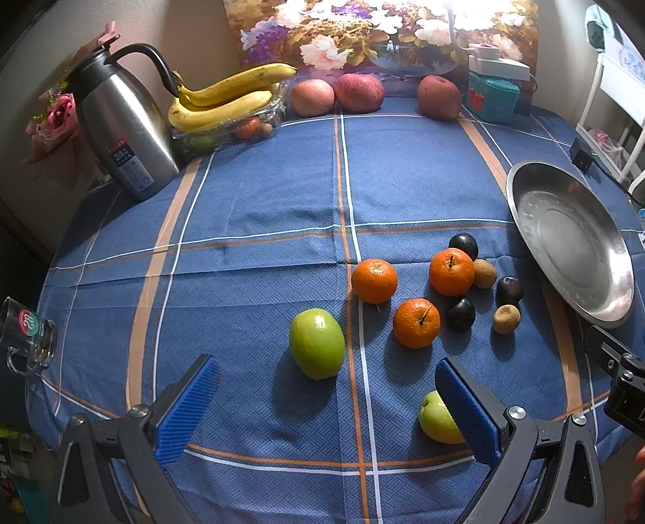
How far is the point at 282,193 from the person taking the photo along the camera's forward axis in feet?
0.939

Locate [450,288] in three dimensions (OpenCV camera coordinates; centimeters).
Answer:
(10.1, 2.0, 18.4)

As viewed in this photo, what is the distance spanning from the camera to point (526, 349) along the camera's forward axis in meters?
0.165

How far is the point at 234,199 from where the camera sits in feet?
0.971

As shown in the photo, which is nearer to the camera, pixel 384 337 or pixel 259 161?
pixel 384 337

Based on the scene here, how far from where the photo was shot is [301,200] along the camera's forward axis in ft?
0.911

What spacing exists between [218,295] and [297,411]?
12.9cm

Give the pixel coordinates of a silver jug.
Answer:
(119, 123)

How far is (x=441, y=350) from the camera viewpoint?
0.181 metres

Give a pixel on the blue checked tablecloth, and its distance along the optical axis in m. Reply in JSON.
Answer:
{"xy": [258, 219], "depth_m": 0.271}

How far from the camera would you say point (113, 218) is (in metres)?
0.338

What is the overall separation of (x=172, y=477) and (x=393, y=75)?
2.074 feet

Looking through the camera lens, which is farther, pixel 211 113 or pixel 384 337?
pixel 211 113

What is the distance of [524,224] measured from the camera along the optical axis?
0.748 feet

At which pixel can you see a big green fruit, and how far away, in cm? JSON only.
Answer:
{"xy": [316, 343], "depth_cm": 16.4}

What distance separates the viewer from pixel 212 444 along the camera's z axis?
15.9cm

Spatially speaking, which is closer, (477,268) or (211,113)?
(477,268)

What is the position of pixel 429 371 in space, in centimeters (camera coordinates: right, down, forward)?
(8.3, 8.4, 17.4)

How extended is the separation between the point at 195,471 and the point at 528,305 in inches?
13.22

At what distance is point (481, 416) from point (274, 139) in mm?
395

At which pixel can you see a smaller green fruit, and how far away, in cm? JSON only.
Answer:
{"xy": [437, 419], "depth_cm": 13.1}
